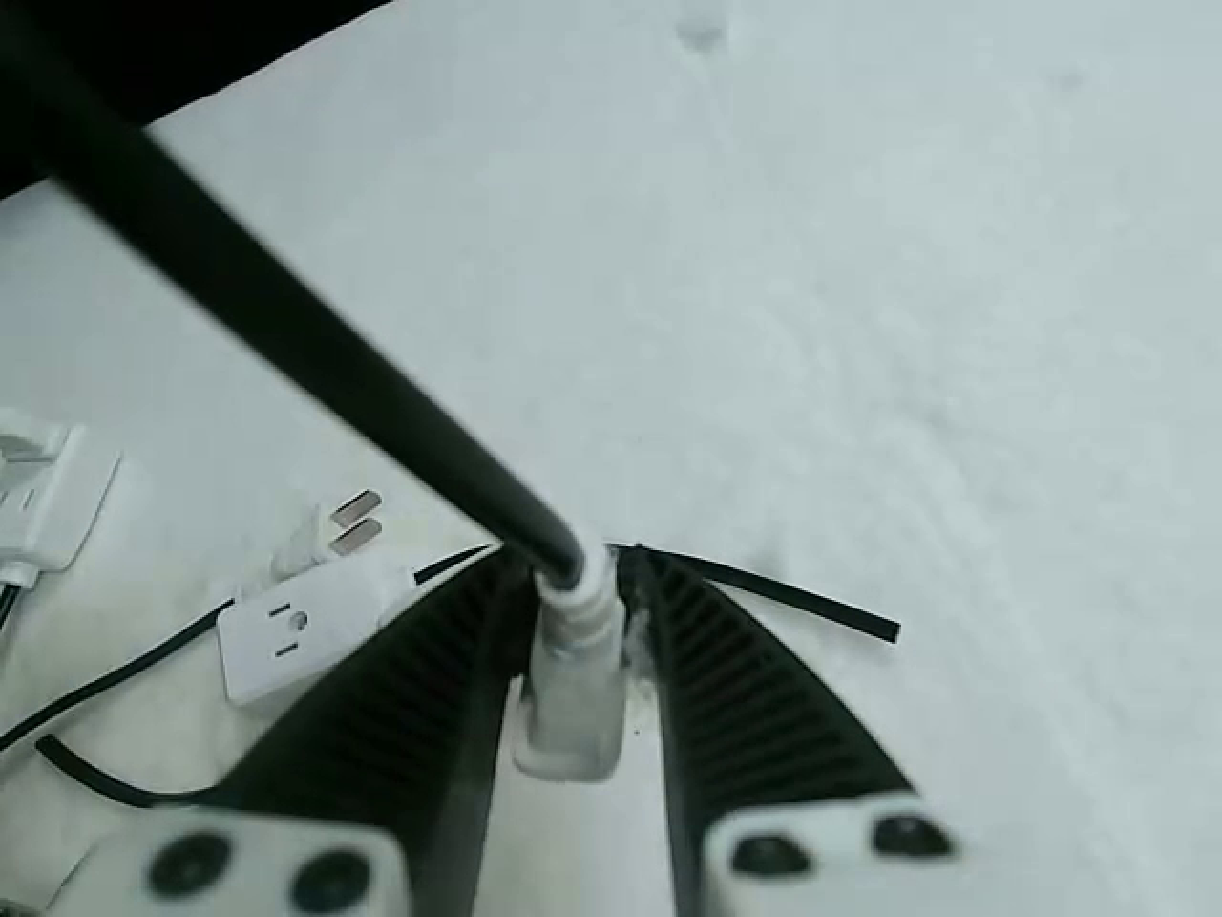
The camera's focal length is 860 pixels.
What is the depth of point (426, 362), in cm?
28.2
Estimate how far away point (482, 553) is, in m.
0.23
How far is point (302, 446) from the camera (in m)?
0.28
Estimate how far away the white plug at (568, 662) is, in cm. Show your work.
Actual span ≈ 1.4 cm
Edge pixels: (531, 657), (630, 671)
Span in pixels = √((630 - 531)² + (671 - 657)²) = 100 px
Depth = focal length × actual span / span in pixels = 860 × 1.4 / 100 = 12.0 cm
